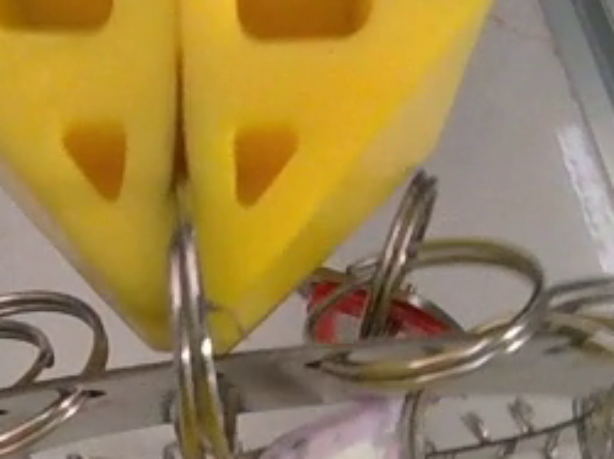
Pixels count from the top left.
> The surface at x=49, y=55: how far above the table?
about 8 inches
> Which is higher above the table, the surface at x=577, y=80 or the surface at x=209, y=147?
the surface at x=209, y=147
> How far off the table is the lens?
about 10 inches
